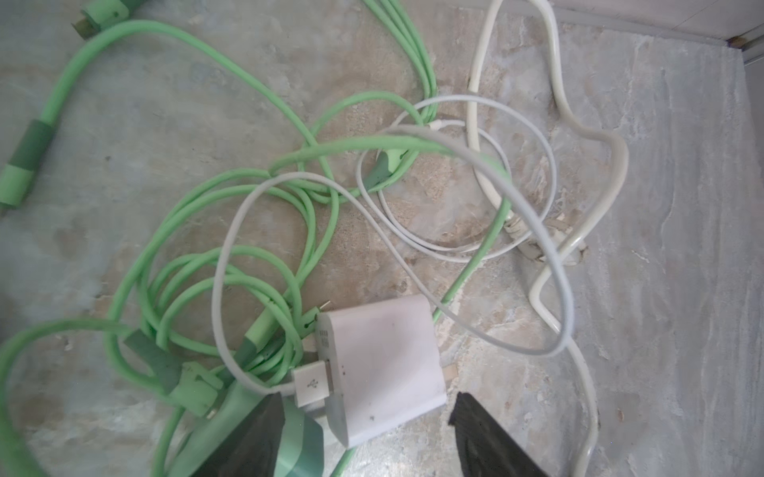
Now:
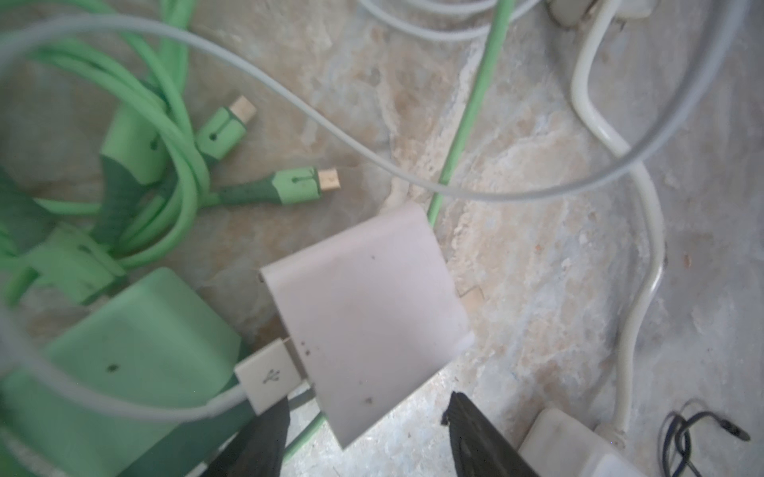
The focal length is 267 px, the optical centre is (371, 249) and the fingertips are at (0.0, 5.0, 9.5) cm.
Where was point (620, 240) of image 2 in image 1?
[568, 399]
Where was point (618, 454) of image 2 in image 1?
out of view
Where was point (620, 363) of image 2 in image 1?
out of view
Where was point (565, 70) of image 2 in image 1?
[526, 280]
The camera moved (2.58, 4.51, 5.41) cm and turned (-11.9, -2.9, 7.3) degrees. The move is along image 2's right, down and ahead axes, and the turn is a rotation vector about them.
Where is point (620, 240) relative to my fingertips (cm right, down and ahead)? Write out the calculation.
Match in image 1: (568, 399)
Lens distortion: small, but non-square pixels can throw off triangulation
Depth ≈ 14.5 cm
Right of the camera = (x − centre x) × depth / focal length = (620 − 371) × 14.5 / 267 = 13.5 cm
Down from the camera = (y − centre y) × depth / focal length = (240 − 249) × 14.5 / 267 = -0.5 cm
Offset = (right, down, depth) − fingertips = (13.5, -0.5, 14.5) − (0.0, 5.0, 9.5) = (13.5, -5.5, 5.0) cm
Between the fingers? no
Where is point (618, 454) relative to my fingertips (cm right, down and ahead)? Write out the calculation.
Match in image 1: out of view, so can't triangulate
Depth ≈ 12.2 cm
Right of the camera ≈ 11.4 cm
Down from the camera ≈ 8.8 cm
Offset = (right, down, depth) − fingertips = (11.4, 8.8, 12.2) − (0.0, 5.0, 9.5) = (11.4, 3.8, 2.7) cm
Between the fingers? no
